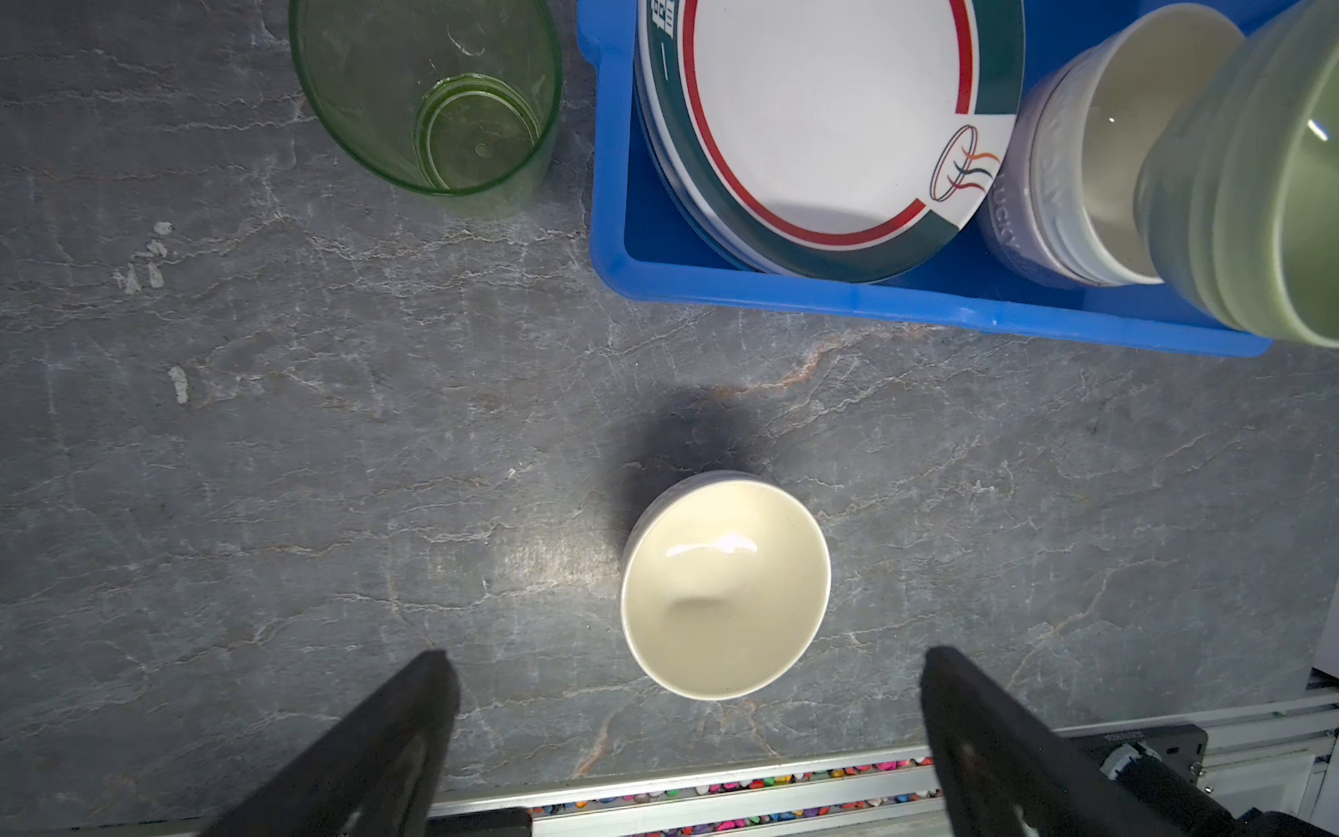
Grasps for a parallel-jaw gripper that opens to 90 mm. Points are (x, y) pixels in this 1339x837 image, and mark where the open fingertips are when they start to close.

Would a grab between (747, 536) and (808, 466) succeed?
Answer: Yes

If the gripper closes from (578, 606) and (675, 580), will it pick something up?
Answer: Yes

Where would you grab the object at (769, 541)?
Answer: [[603, 580], [675, 576]]

